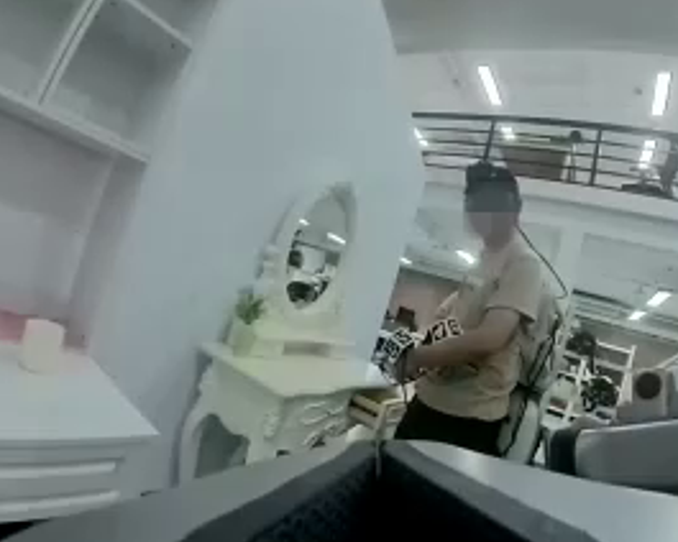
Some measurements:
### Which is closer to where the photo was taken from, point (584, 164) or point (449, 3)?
point (584, 164)

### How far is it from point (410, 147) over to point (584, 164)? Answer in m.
2.66 meters

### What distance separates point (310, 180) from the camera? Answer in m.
1.67 meters

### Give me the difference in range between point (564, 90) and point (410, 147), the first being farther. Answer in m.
1.90 meters

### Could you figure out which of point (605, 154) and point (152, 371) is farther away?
point (605, 154)

